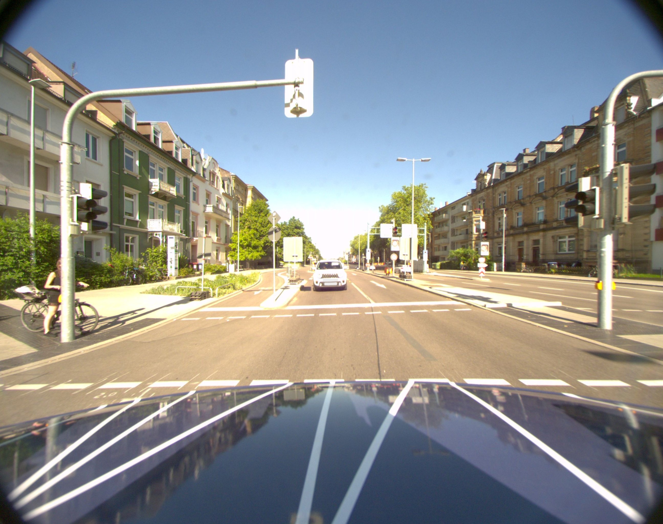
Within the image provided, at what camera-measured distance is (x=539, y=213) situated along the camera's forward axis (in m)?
30.9

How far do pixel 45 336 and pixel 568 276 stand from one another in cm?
3457

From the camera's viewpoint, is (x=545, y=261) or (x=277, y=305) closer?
(x=277, y=305)

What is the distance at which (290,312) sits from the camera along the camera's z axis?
8.07m

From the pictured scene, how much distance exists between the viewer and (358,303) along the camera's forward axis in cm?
920

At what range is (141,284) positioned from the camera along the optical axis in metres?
14.8

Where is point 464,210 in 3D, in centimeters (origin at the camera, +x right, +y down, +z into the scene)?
(2525, -1046, 4477)

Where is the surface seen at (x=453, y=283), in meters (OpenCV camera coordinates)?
(9.13, 1.42, 17.54)

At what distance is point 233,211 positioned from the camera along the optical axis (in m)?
40.6

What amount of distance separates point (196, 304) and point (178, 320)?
212 centimetres

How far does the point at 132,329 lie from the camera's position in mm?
6192

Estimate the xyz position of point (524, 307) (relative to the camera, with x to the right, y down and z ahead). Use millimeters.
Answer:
(5789, 1301, 7024)

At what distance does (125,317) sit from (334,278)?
8.54m

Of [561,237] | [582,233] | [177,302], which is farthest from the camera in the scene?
[561,237]

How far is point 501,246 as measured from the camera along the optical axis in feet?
128

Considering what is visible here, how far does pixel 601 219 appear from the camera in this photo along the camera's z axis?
4.74 metres

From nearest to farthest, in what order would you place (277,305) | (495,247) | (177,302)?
(277,305) → (177,302) → (495,247)

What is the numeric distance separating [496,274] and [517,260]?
23.0 feet

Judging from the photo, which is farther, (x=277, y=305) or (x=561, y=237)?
(x=561, y=237)

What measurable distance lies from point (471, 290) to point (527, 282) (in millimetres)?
10801

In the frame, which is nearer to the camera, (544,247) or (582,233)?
(582,233)

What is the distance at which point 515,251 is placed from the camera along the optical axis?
34.2 meters

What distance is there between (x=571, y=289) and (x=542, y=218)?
21.6 metres
